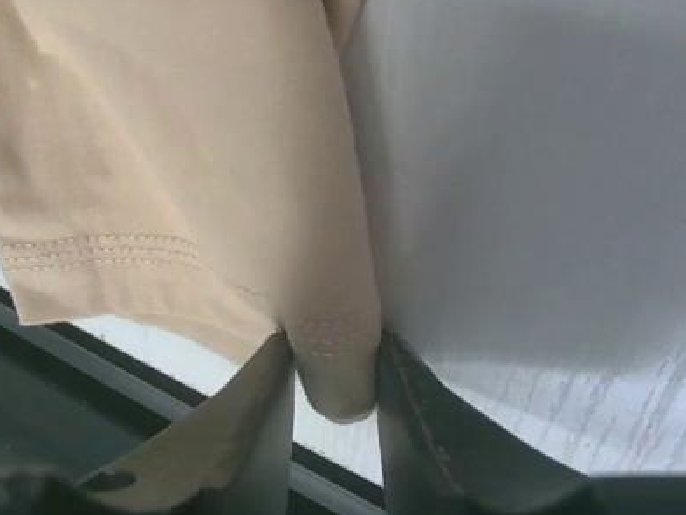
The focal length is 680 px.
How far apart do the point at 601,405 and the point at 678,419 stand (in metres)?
0.013

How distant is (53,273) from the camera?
16.5cm

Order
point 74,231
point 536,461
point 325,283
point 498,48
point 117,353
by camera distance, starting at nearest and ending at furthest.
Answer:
1. point 536,461
2. point 498,48
3. point 325,283
4. point 74,231
5. point 117,353

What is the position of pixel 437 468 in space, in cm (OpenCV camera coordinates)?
(1.0, 2.3, 7.5)

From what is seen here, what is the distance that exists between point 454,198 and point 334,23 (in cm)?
3.7

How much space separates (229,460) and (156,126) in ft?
0.252

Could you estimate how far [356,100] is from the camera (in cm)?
12.5

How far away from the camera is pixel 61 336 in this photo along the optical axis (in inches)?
9.39

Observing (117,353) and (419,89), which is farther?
(117,353)

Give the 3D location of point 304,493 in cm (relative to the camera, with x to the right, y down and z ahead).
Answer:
(-1.2, 7.4, 21.2)

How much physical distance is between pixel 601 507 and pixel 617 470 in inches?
4.56

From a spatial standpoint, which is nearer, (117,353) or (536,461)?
(536,461)

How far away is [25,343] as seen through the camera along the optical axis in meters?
0.257

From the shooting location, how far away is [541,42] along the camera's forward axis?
10.3 cm

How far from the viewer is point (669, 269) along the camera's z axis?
0.109m

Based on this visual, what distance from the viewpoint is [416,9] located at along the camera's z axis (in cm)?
11.0

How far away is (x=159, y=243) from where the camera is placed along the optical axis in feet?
0.512

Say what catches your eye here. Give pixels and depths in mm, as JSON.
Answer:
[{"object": "hem", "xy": [103, 252], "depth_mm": 161}]
